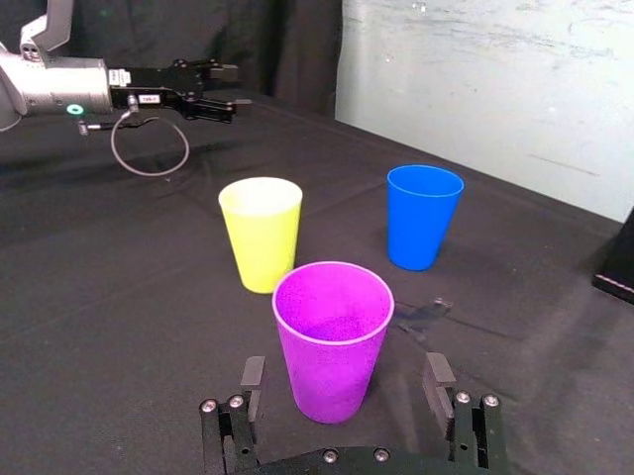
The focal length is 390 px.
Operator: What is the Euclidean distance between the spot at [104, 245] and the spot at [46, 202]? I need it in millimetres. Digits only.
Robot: 139
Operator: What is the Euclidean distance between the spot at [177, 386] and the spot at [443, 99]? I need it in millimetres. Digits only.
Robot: 802
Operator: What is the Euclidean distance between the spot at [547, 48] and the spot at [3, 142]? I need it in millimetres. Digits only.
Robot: 900
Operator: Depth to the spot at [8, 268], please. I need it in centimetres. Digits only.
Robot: 35.0
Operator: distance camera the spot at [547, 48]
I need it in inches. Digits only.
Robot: 25.9
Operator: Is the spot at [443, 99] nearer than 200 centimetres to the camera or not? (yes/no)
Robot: yes
